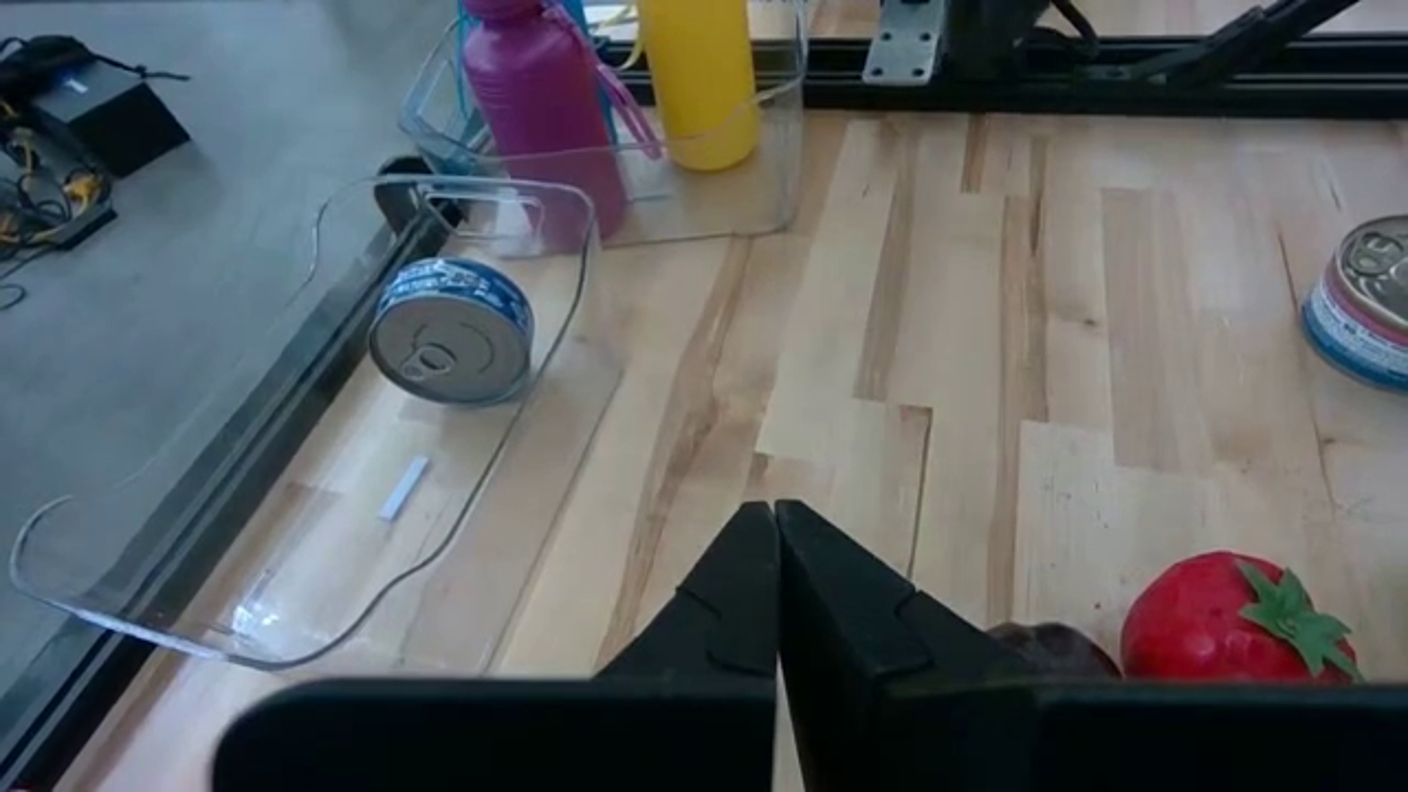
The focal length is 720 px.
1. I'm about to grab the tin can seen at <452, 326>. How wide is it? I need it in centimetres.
I'd put it at 8.1cm.
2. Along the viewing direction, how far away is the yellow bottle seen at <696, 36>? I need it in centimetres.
About 44.8cm.
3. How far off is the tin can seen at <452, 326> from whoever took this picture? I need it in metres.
Depth: 0.377m.
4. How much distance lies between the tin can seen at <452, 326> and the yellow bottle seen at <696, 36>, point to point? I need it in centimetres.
Straight line: 24.1cm.
